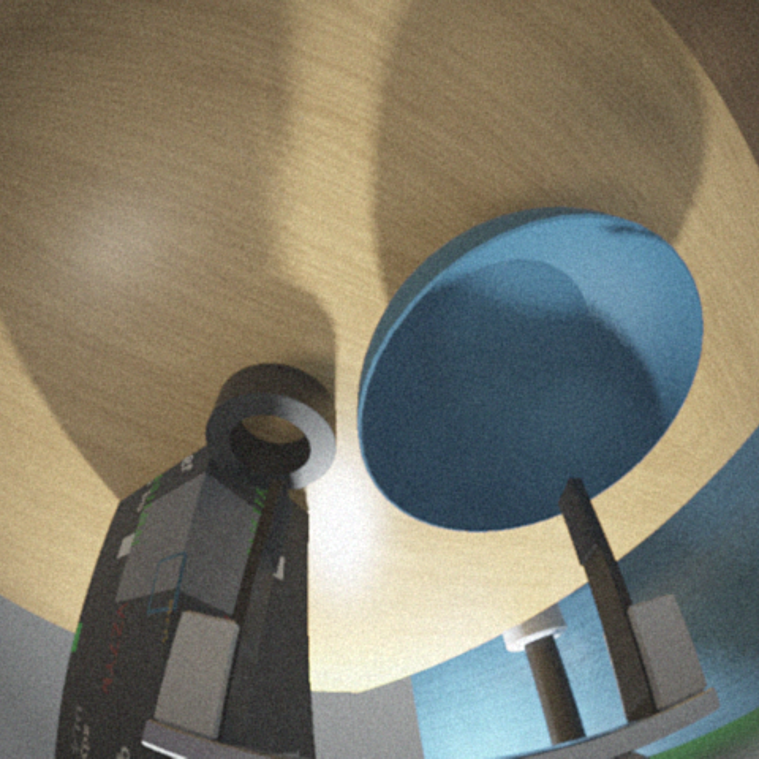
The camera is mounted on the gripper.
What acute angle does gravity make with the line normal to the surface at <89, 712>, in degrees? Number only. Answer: 90
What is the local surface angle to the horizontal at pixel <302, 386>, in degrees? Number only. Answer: 90
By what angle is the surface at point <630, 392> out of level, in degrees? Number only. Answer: 62
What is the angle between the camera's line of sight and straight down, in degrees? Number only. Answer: 35
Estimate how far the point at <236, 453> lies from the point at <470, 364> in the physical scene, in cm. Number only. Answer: 10
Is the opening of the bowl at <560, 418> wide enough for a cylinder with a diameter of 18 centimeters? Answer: Nope.
